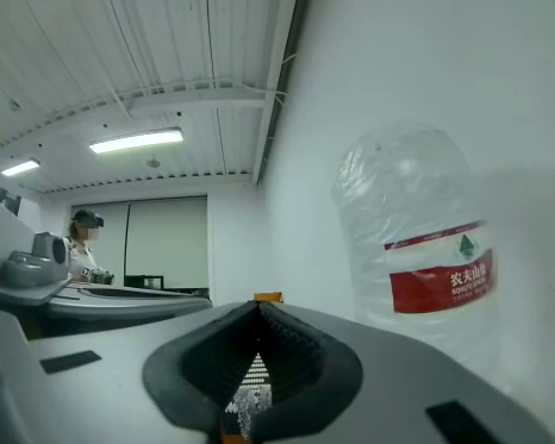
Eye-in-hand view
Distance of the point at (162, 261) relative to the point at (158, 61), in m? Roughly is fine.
approximately 3.07 meters

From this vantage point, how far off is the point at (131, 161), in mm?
approximately 2346 millimeters

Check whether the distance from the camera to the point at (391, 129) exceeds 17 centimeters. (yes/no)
yes

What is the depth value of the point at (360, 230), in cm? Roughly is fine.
approximately 29 centimeters

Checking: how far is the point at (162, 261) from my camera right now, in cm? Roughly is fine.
approximately 292 centimeters

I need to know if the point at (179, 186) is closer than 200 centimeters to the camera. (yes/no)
no

